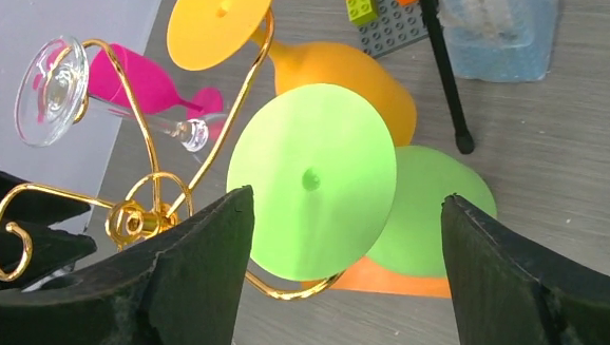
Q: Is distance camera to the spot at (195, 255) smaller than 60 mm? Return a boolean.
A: False
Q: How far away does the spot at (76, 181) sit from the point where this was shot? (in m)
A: About 0.881 m.
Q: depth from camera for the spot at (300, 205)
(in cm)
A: About 17.5 cm.
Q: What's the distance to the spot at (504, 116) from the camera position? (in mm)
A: About 461 mm.
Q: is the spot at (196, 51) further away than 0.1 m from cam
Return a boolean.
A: True
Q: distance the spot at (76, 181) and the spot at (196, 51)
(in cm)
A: About 74.1 cm.
